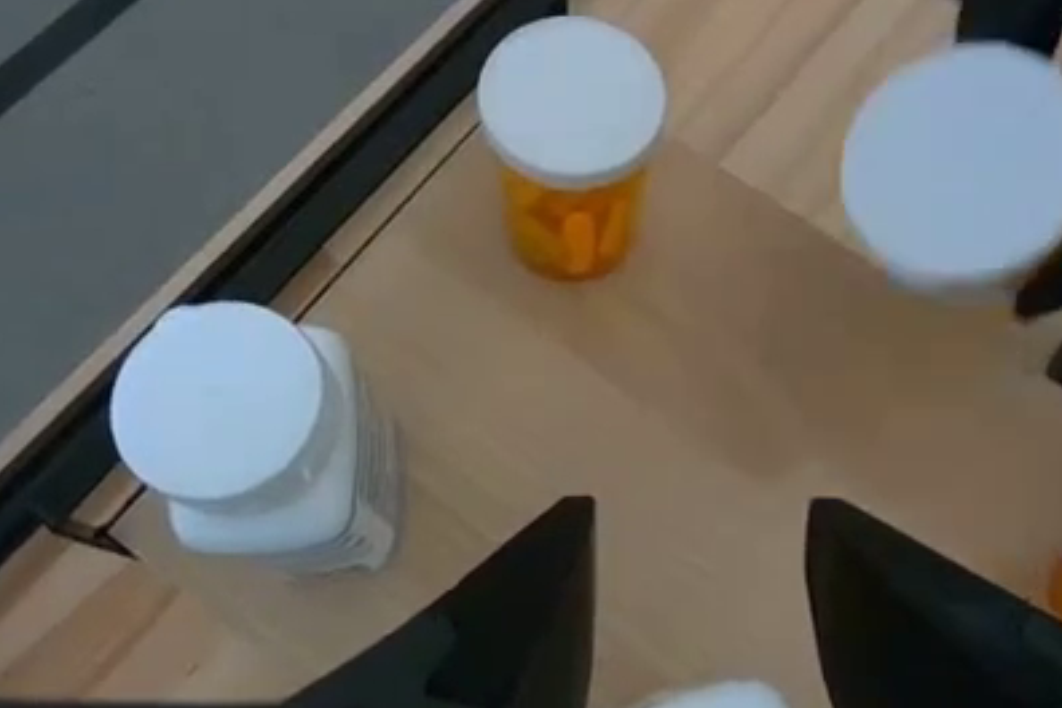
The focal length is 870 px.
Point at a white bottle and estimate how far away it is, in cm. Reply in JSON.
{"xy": [250, 430], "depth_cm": 16.0}
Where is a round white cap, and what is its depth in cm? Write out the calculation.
Position in the image: (221, 376)
Endpoints: (111, 402), (320, 402)
Apparent size = 320 − 111 = 209 px
Actual size ≈ 3.8 cm
Distance = focal length × actual size ÷ apparent size = 870 × 3.8 ÷ 209 = 15.8 cm
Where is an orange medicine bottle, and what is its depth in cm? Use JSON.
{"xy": [572, 87], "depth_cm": 20.8}
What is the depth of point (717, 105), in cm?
45.8
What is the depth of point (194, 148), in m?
1.365
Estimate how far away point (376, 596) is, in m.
0.231
